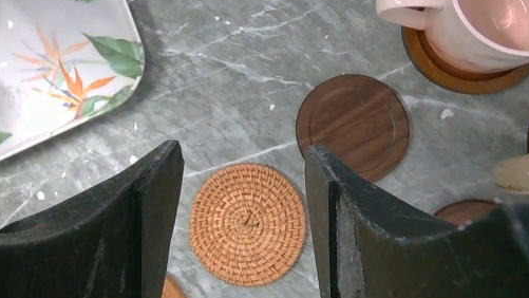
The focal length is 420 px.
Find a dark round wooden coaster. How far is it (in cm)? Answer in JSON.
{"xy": [351, 113], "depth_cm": 33.7}
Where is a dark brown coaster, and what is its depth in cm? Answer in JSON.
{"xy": [456, 80], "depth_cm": 32.4}
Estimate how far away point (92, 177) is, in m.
0.37
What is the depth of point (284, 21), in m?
0.36
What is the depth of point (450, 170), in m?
0.33
